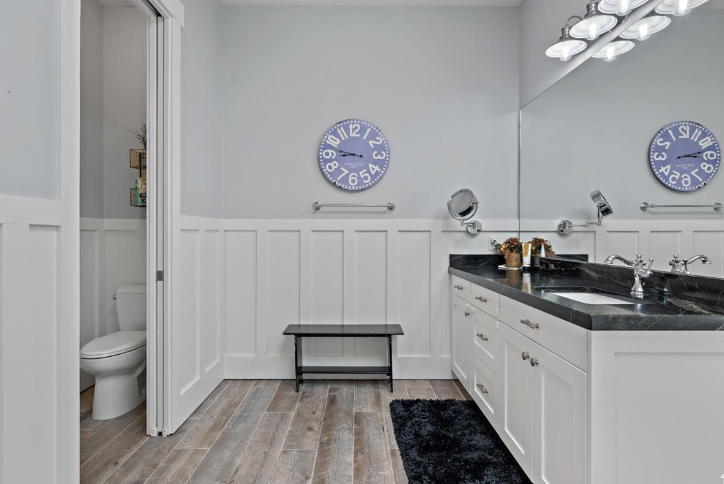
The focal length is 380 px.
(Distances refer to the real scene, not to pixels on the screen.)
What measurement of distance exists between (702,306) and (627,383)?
49 centimetres

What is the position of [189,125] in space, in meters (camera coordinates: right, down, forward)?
(-1.06, -0.71, 2.29)

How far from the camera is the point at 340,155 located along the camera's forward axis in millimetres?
2823

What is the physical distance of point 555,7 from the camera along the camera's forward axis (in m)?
2.38

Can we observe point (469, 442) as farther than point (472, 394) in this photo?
No

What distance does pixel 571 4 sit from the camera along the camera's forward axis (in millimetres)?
2226

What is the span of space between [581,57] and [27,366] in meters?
2.85

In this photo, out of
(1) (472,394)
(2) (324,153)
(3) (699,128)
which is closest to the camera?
(3) (699,128)

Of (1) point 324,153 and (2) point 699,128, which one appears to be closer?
(2) point 699,128

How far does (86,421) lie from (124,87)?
7.57ft

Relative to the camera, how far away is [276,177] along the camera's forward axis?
2854mm

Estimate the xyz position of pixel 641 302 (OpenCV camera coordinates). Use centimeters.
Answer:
(105, 23, 143)

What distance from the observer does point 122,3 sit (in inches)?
109

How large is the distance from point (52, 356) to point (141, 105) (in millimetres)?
2262

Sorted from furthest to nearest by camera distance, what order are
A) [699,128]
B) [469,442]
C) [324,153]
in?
[324,153] → [469,442] → [699,128]

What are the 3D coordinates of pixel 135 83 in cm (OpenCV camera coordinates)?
(-172, -120, 282)

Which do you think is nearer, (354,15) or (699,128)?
(699,128)

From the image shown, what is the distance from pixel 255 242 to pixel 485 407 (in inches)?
74.8

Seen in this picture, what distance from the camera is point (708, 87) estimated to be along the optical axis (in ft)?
4.50

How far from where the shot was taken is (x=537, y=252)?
105 inches

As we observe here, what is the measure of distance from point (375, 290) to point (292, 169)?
1.11 m

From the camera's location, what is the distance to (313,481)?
1.69 m

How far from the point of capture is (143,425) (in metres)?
2.14
